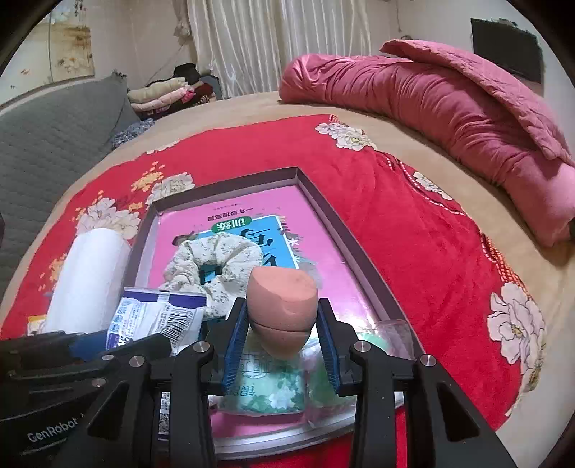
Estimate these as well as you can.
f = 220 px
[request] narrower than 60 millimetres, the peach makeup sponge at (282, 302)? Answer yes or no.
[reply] yes
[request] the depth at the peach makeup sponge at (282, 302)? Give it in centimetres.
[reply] 10.2 centimetres
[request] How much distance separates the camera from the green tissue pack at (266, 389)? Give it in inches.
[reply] 4.4 inches
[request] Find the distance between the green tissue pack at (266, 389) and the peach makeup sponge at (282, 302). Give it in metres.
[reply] 0.059 metres
